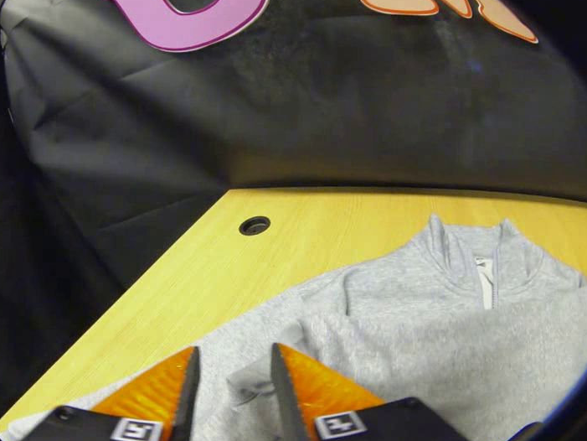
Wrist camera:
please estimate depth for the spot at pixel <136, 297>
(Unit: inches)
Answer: 13.2 inches
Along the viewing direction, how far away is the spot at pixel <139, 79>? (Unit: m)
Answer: 0.394 meters
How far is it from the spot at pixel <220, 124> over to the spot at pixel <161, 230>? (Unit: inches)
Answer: 12.9 inches
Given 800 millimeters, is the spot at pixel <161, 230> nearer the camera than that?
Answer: yes
